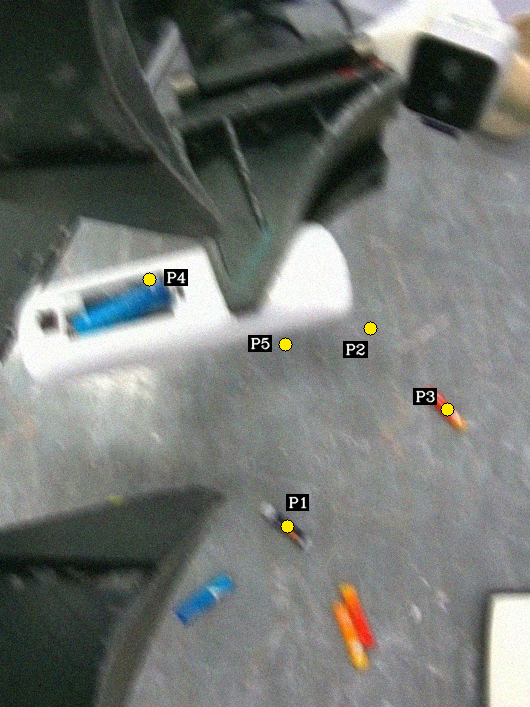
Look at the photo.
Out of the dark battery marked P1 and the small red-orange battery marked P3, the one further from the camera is the small red-orange battery.
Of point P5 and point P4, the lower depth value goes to point P4.
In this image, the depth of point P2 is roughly 447 mm.
